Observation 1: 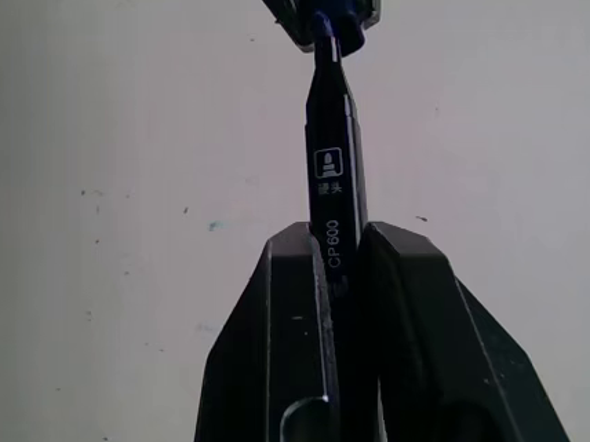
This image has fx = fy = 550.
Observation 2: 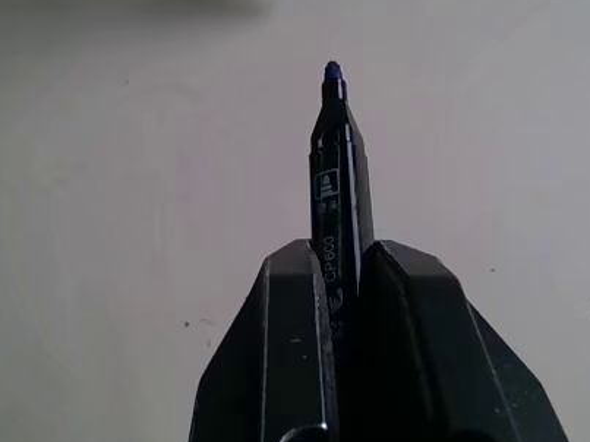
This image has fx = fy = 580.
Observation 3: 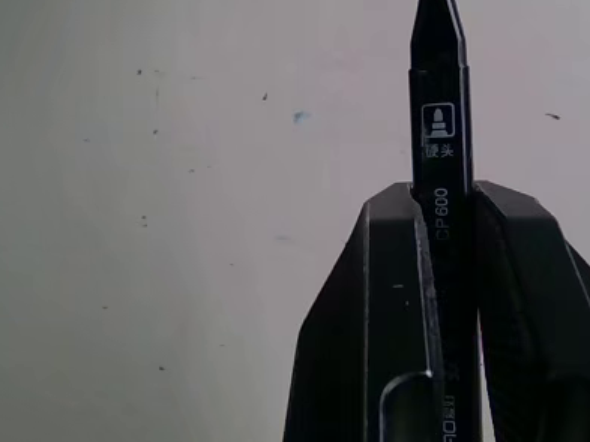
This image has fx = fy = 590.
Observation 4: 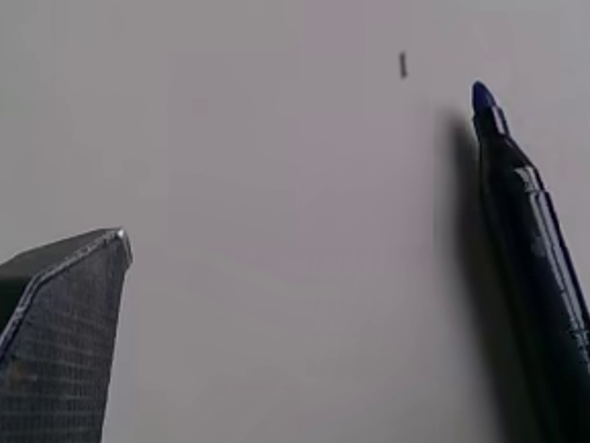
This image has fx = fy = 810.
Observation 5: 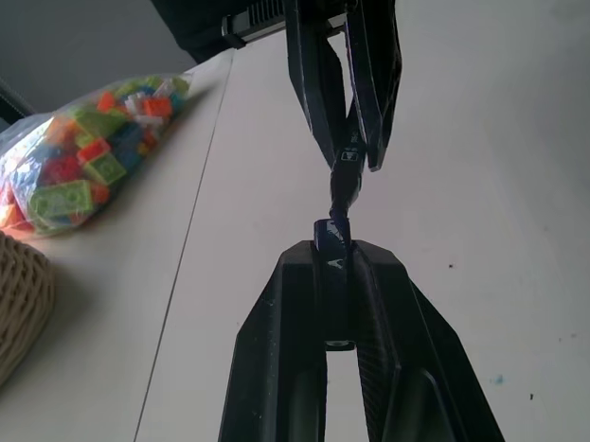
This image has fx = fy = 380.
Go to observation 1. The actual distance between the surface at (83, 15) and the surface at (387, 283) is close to 23.0 cm.
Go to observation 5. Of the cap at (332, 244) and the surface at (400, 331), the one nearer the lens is the surface at (400, 331).
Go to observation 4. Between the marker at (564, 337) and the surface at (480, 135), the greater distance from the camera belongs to the surface at (480, 135).
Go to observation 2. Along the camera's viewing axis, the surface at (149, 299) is 18.7 cm out.
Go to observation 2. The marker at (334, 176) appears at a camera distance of 9.8 cm.
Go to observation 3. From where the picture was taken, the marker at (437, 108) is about 9.4 cm away.
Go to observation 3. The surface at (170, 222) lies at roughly 17.8 cm from the camera.
